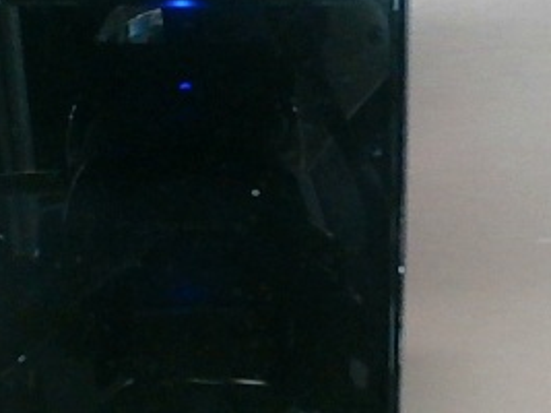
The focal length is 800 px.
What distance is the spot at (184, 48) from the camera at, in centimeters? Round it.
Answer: About 11 centimeters
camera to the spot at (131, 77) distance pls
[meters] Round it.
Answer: About 0.12 meters
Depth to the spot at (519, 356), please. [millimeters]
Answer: About 206 millimeters
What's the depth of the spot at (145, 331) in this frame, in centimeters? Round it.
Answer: About 13 centimeters
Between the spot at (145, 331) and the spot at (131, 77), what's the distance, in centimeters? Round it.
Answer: About 4 centimeters
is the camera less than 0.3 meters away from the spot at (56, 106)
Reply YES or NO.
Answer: YES
